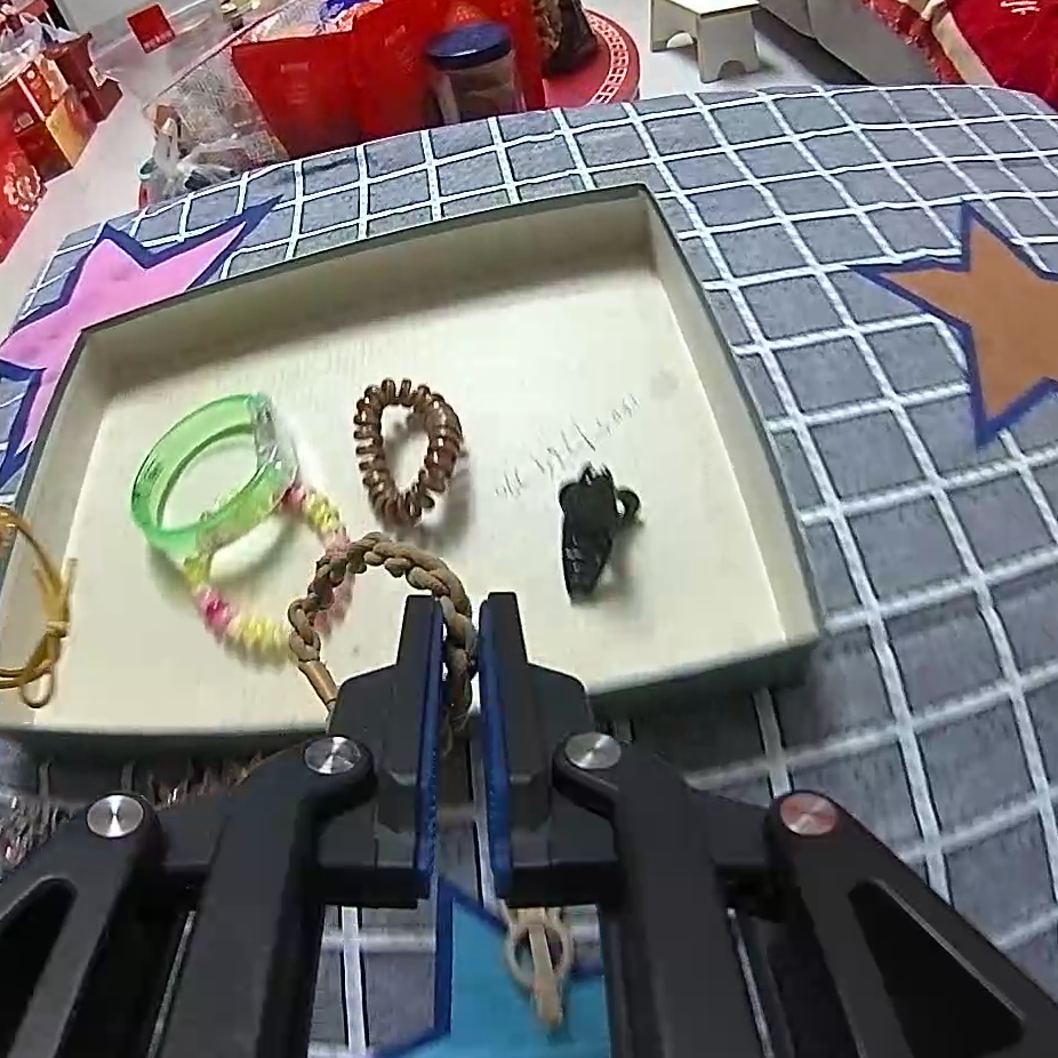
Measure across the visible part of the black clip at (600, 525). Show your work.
Physical size ≈ 3.4 cm
Edges: (597, 467), (603, 575)
Size in the image = √((603 - 597)² + (575 - 467)²) = 108 px
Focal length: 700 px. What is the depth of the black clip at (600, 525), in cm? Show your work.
Distance from the camera = focal length × physical size / size in the image = 700 × 3.4 / 108 = 22.0 cm
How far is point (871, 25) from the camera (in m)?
0.930
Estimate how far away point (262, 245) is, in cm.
39.8
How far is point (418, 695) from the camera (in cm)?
9.1
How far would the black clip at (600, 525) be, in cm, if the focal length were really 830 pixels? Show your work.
Distance from the camera = focal length × physical size / size in the image = 830 × 3.4 / 108 = 26.1 cm
